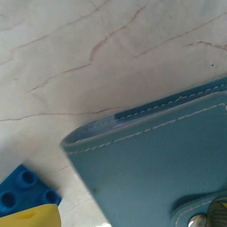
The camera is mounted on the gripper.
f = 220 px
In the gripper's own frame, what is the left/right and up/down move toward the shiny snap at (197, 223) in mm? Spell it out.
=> right: twenty-six millimetres, down: two millimetres
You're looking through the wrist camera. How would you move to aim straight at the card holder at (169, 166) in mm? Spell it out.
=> right: twelve millimetres, up: twenty-six millimetres
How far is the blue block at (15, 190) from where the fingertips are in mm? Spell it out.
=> sixty-two millimetres
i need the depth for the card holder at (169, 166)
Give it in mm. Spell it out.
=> eighty-one millimetres
